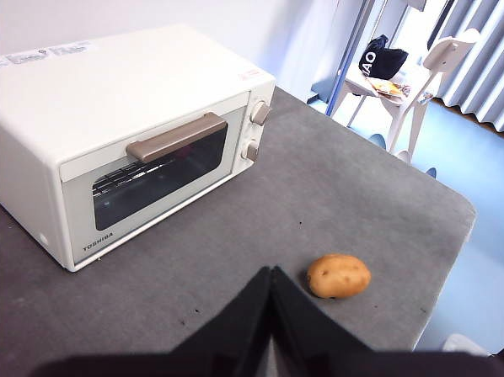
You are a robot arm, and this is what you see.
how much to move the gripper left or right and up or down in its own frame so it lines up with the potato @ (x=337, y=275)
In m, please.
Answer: Right by 0.093 m / down by 0.213 m.
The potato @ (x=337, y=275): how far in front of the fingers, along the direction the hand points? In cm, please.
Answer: Roughly 36.1 cm.
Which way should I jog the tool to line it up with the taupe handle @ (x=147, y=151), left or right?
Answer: Left.
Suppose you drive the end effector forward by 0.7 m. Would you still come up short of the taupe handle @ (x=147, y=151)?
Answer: No.
